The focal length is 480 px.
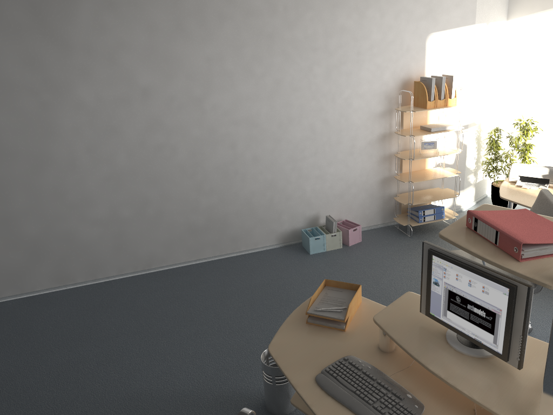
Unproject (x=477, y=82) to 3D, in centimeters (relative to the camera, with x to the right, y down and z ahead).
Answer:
(229, -142, 545)

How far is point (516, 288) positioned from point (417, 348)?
0.54 m

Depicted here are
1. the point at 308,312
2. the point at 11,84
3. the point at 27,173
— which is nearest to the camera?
the point at 308,312

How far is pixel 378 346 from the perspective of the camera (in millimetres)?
2413

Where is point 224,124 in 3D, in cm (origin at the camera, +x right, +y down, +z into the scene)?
(-51, -81, 470)

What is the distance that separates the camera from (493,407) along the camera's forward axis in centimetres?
179

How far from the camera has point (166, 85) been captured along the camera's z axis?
443 cm

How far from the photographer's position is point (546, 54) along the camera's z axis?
5.44 metres

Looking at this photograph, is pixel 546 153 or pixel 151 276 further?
pixel 546 153

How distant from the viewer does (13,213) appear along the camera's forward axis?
4.40 m

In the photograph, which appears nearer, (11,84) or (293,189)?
(11,84)

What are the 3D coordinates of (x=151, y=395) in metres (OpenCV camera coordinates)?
(-0.85, 1.27, 3.25)

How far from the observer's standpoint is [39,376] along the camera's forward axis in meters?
3.52

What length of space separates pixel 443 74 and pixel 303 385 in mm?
3945

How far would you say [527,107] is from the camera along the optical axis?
18.9 ft

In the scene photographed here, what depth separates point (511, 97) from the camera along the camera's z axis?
5.85m

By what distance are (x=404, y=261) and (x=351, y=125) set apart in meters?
1.52

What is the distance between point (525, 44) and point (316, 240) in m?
3.38

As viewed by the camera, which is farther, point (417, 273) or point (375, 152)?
point (375, 152)

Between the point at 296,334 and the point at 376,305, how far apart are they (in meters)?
0.53

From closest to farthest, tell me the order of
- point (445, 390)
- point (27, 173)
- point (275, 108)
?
point (445, 390)
point (27, 173)
point (275, 108)

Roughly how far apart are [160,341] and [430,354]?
2.38 metres

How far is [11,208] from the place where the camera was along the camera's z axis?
4.38 m
